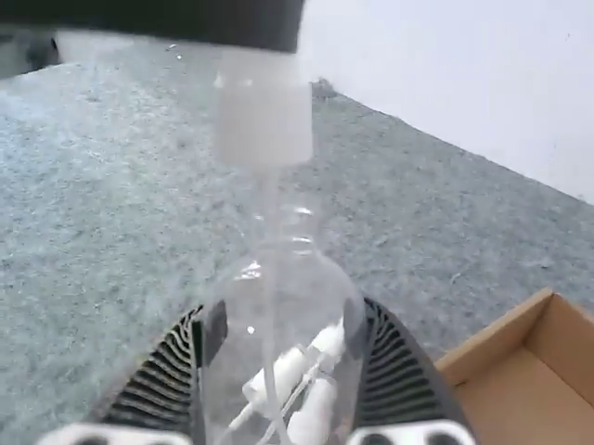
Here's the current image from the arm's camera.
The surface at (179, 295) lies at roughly 27.1 centimeters from the camera.
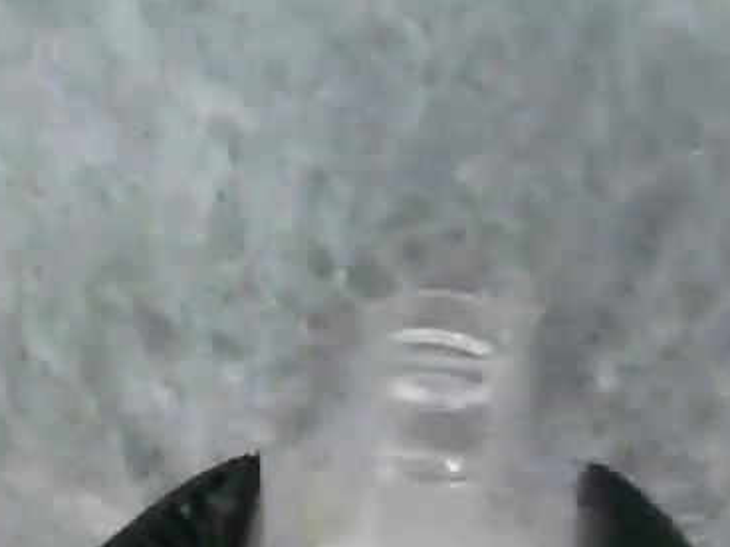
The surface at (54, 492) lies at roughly 13.4 centimeters from the camera.
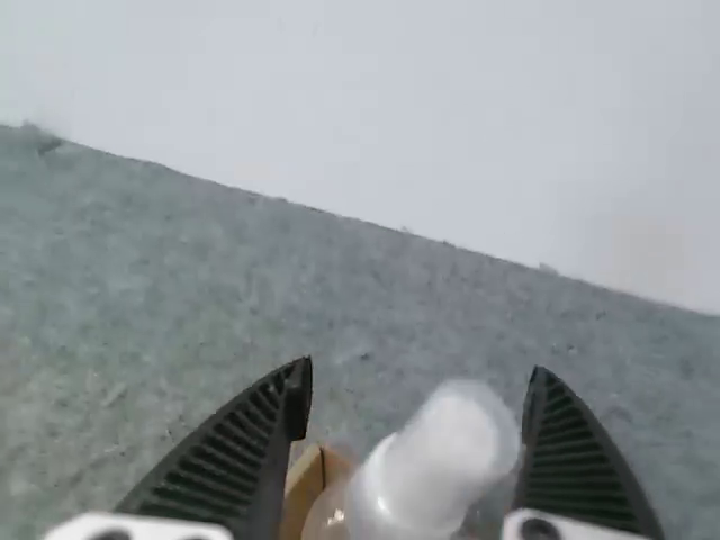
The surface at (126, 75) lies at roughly 44.0 centimeters from the camera.
